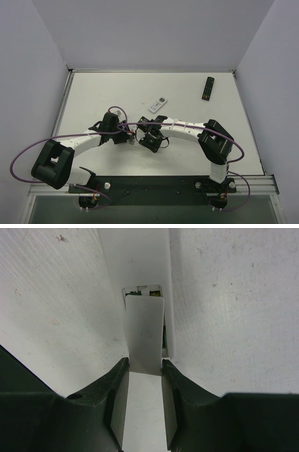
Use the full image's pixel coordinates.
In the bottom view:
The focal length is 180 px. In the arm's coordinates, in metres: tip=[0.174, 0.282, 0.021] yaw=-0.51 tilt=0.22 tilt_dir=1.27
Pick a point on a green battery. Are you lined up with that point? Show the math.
Green battery: at (164, 340)
Spot straight below the gripper: (145, 362)
Error right in the picture ~ 0.014 m
Error up in the picture ~ 0.026 m
Picture right, in the arm's axes = (cos(yaw), sin(yaw)) = (cos(-0.51), sin(-0.51)) = (0.873, -0.488)
Picture up, in the arm's axes = (-sin(yaw), cos(yaw)) = (0.488, 0.873)
Move = error right * picture right + error up * picture up = 0.014 * (0.873, -0.488) + 0.026 * (0.488, 0.873) = (0.025, 0.016) m
New position = tip + move = (0.174, 0.282) + (0.025, 0.016) = (0.199, 0.298) m
Distance to move = sqrt(0.025**2 + 0.016**2) = 0.030 m
Lined up (within 0.02 m)? 0.030 >= 0.02, so no
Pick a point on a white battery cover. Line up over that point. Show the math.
White battery cover: at (146, 333)
Spot straight below the gripper: (145, 362)
Error right in the picture ~ 0.001 m
Error up in the picture ~ 0.034 m
Picture right, in the arm's axes = (cos(yaw), sin(yaw)) = (cos(-0.51), sin(-0.51)) = (0.873, -0.488)
Picture up, in the arm's axes = (-sin(yaw), cos(yaw)) = (0.488, 0.873)
Move = error right * picture right + error up * picture up = 0.001 * (0.873, -0.488) + 0.034 * (0.488, 0.873) = (0.017, 0.029) m
New position = tip + move = (0.174, 0.282) + (0.017, 0.029) = (0.191, 0.311) m
Distance to move = sqrt(0.017**2 + 0.029**2) = 0.034 m
Lined up before the move (within 0.02 m)? 0.034 >= 0.02, so no
